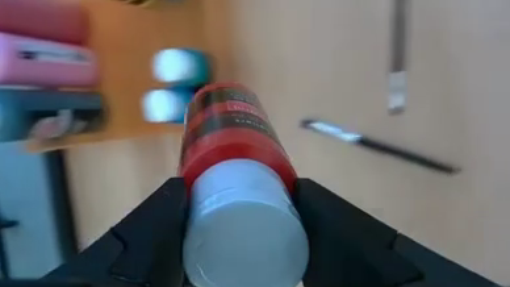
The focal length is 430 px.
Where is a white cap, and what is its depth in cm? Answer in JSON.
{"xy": [245, 245], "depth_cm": 8.7}
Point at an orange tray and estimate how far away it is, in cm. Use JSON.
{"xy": [184, 21], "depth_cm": 45.1}
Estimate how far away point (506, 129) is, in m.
0.33
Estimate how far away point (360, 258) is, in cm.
6.7
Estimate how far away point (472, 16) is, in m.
0.34
